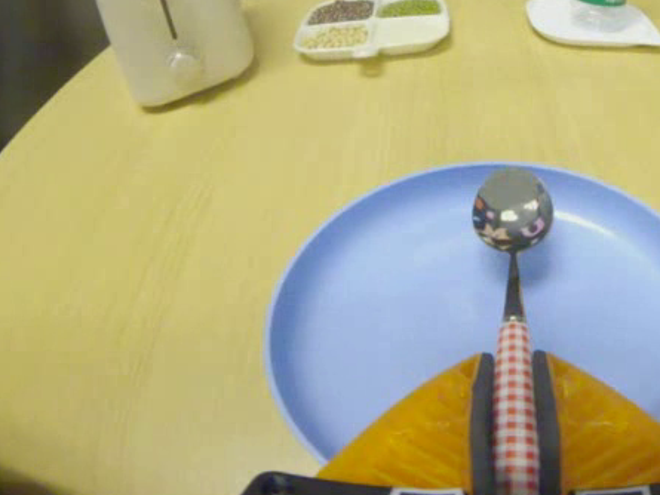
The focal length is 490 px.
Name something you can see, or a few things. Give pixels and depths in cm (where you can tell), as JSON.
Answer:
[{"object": "cream toaster", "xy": [171, 5], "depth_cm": 35.7}, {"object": "spoon", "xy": [513, 289]}, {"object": "blue plate", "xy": [390, 311], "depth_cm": 23.9}, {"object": "yellow table", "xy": [123, 254], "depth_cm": 31.4}, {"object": "white divided tray", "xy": [373, 24], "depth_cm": 45.5}, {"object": "white coaster", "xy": [594, 24], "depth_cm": 39.5}]

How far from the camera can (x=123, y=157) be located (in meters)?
0.403

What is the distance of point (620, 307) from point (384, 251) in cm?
12.7

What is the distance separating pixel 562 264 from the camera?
0.757 ft

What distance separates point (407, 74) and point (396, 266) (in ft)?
0.790

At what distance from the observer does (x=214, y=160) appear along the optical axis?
0.370m

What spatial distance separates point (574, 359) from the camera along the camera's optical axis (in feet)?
0.646

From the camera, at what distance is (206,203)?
33.5cm

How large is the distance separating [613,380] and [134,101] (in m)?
0.512

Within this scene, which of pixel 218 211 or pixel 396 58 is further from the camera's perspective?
pixel 396 58

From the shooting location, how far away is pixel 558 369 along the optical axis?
12.3cm

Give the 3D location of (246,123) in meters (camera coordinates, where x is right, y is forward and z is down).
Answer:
(-0.075, 0.399, -0.114)

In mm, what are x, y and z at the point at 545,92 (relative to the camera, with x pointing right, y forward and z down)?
(171, 349, -146)

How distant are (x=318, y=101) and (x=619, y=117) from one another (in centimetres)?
25.1

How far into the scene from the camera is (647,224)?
0.688 feet

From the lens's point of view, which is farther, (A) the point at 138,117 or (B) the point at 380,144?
(A) the point at 138,117

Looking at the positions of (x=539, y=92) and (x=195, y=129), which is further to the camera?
(x=195, y=129)

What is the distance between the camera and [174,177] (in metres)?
0.367
